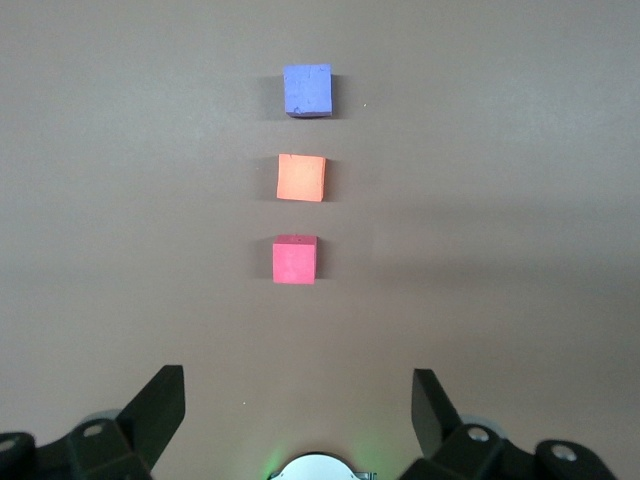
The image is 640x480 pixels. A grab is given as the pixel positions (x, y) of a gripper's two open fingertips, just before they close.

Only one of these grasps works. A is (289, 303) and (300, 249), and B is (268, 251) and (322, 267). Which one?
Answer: B

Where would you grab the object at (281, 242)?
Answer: [[269, 257], [323, 258]]

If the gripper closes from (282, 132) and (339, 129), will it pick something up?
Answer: No

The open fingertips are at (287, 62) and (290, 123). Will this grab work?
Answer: Yes

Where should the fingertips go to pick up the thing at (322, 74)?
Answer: [[280, 94], [338, 91]]

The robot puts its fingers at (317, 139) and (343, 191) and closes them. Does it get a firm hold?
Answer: No

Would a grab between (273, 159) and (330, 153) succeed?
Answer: Yes

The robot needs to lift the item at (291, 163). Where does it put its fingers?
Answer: [[273, 175], [329, 178]]

